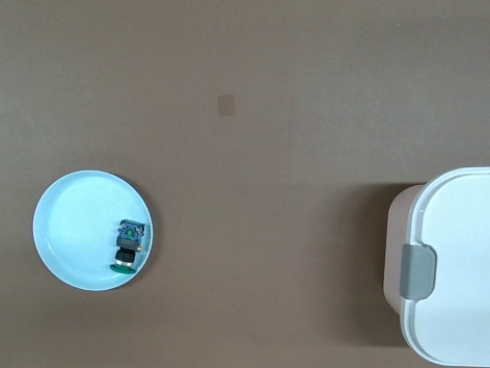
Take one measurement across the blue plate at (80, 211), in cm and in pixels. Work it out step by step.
True size ≈ 18.4 cm
Edge pixels: (92, 171), (92, 290)
Size in the image = 290 - 171 = 119 px
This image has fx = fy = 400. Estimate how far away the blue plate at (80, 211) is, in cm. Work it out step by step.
Distance from the camera = focal length · true size / size in the image = 400 · 18.4 / 119 = 61.8 cm
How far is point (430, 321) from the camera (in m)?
0.468
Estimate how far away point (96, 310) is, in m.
0.648
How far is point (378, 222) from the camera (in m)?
0.606
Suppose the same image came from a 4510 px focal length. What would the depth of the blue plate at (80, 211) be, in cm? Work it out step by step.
Distance from the camera = focal length · true size / size in the image = 4510 · 18.4 / 119 = 697.3 cm
